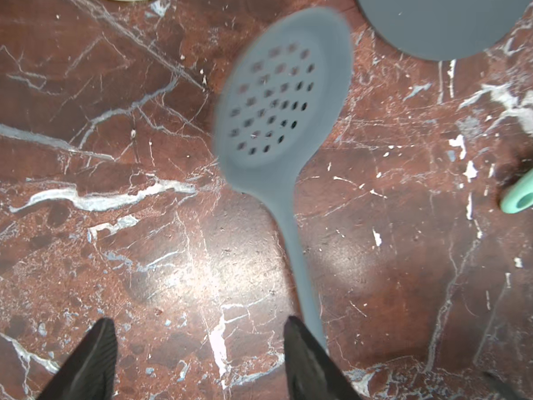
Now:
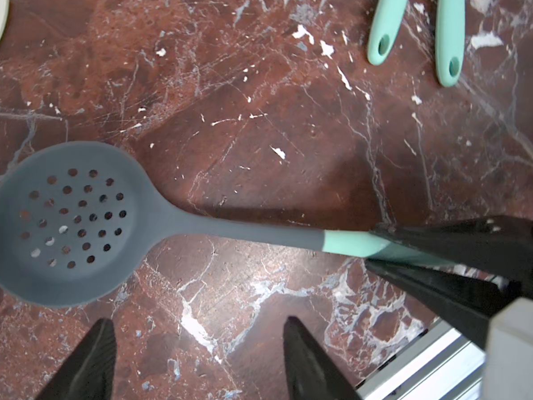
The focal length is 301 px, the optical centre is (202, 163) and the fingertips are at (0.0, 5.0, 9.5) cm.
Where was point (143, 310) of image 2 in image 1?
[182, 305]
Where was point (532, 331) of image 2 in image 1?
out of view
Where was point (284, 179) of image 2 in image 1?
[366, 264]
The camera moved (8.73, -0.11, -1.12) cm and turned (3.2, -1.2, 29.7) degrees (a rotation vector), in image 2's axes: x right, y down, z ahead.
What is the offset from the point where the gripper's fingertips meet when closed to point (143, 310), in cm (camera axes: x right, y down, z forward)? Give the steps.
In image 1: (182, 305)
Lens distortion: small
Without the rotation = (182, 305) rotated by (-3.2, 1.2, -29.7) degrees = (267, 315)
Shift in x = 267 - 143 = 124 px
Pixels from centre = 267 - 202 = 65 px
Depth = (focal length * move right - pixels from centre * move ahead) / shift = (301 * 8.73 - 65 * (-1.12)) / 124 = (2627.73 - (-72.8)) / 124 = 2700.53 / 124 = 21.8 cm
Right of the camera: about -4.3 cm
Down from the camera: about 10.0 cm
Offset = (right, down, depth) - fingertips = (-4.3, 10.0, 21.8) - (0.0, 5.0, 9.5) = (-4.3, 5.0, 12.3) cm
Between the fingers? no
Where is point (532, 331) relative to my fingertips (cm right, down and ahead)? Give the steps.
In image 1: out of view, so can't triangulate
Depth by eye: about 9.6 cm
Right of the camera: about 10.5 cm
Down from the camera: about 5.0 cm
Offset = (right, down, depth) - fingertips = (10.5, 5.0, 9.6) - (0.0, 5.0, 9.5) = (10.5, 0.0, 0.1) cm
Between the fingers? no
